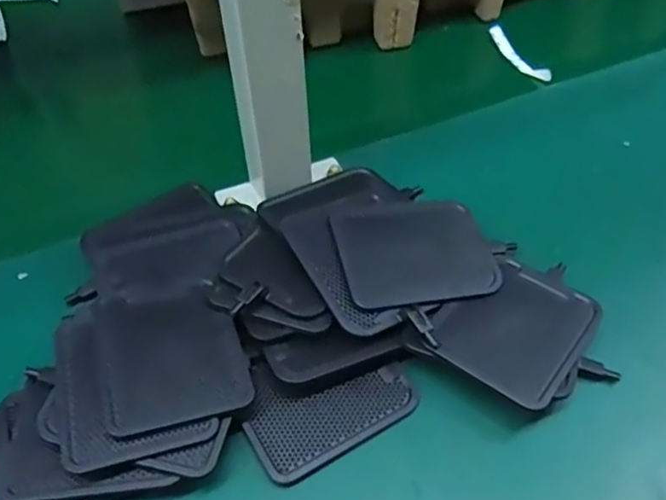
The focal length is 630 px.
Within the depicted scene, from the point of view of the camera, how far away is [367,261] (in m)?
0.399

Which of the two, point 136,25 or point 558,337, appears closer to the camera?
point 558,337

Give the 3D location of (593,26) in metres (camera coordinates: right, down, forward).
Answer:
(0.294, -0.252, 0.715)

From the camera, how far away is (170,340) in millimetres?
372

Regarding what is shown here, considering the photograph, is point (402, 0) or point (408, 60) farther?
point (408, 60)

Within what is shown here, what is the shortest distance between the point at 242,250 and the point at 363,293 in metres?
0.090

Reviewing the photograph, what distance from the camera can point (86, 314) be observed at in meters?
0.376

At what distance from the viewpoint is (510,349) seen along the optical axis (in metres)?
0.370

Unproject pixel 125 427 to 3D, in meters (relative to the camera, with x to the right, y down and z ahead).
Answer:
(-0.109, 0.093, 0.331)

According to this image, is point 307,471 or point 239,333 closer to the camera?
point 307,471

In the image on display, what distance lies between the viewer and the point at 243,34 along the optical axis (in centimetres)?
35.8

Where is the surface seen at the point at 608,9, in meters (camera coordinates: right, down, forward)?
(0.306, -0.267, 0.707)

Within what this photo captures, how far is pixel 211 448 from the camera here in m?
0.335

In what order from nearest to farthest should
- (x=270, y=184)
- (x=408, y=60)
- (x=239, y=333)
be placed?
(x=239, y=333) → (x=270, y=184) → (x=408, y=60)

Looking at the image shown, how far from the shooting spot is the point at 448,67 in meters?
0.661

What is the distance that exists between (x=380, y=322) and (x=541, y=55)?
0.487 m

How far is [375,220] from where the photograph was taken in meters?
0.425

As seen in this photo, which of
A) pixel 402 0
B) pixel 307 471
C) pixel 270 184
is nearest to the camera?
pixel 307 471

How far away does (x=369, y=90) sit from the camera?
66.4 centimetres

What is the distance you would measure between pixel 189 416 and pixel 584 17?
62.2cm

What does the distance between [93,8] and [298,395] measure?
61.5 centimetres

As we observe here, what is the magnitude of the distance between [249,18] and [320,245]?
0.143 m
